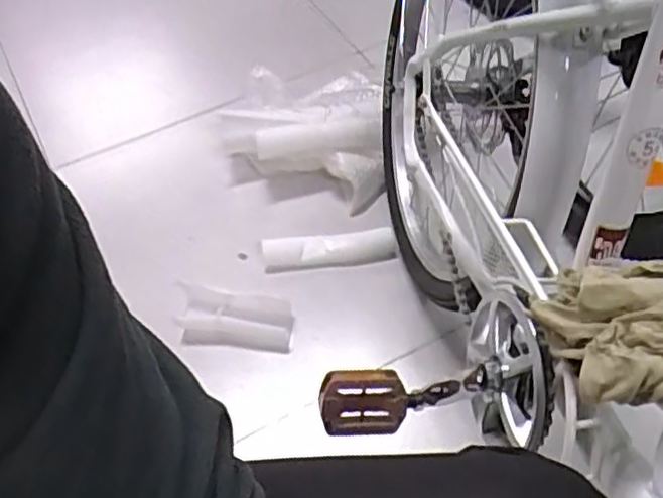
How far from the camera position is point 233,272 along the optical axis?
1.032m

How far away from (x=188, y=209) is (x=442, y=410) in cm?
59.7

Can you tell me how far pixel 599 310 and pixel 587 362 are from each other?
0.036 meters

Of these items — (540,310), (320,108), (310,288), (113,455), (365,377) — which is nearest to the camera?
(113,455)

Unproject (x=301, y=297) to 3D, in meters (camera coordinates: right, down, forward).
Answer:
(-0.042, 0.070, 1.009)

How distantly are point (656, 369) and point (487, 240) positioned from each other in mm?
239

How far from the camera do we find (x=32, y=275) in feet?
0.806

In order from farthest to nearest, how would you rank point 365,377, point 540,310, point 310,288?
point 310,288 > point 365,377 > point 540,310

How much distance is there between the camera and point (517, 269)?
604 millimetres

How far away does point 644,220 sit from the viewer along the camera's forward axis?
87.4 cm

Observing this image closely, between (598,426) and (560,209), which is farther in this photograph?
(560,209)

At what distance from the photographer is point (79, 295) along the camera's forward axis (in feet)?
0.877

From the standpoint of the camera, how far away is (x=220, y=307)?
3.197 ft

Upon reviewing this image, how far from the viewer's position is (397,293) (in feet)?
3.259

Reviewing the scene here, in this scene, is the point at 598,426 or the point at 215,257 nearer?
the point at 598,426

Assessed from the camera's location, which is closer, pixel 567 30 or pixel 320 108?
pixel 567 30

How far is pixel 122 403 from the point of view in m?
0.275

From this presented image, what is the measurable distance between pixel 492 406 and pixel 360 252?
445 mm

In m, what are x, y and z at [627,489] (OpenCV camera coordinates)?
(0.210, 0.171, 0.501)

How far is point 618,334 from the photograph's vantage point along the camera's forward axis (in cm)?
48.5

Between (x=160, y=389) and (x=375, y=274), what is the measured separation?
28.70 inches

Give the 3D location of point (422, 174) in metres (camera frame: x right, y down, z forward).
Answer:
(0.106, -0.086, 0.818)

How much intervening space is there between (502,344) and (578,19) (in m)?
0.275
